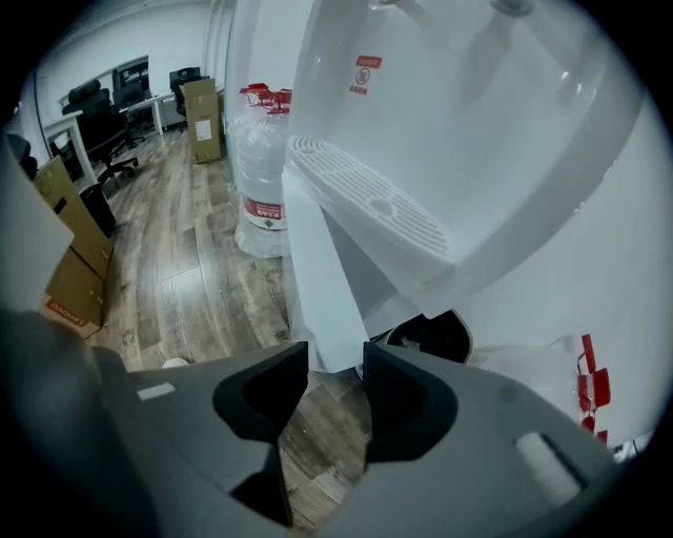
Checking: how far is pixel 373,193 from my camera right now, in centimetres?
11.7 cm, roughly.

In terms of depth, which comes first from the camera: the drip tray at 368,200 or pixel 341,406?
the drip tray at 368,200

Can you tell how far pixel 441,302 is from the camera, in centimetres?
I'd say 11.0 cm.

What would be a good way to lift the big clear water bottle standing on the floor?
By its red top handle

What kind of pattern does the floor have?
Wood-grain planks

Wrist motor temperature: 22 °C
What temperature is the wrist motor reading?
22 °C

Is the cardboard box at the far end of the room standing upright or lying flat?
Standing upright

